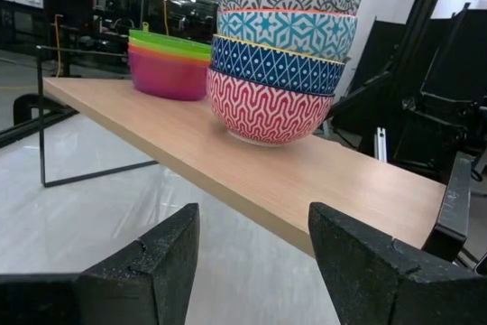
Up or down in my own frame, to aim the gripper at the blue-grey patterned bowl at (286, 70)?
up
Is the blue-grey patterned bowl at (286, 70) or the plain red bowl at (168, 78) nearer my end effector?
the blue-grey patterned bowl
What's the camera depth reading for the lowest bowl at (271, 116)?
22.6 centimeters
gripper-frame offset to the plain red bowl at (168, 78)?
left by 8.0 centimeters, up by 3.5 centimeters, forward by 25.3 centimeters
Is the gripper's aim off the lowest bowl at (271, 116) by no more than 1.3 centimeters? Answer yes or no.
no
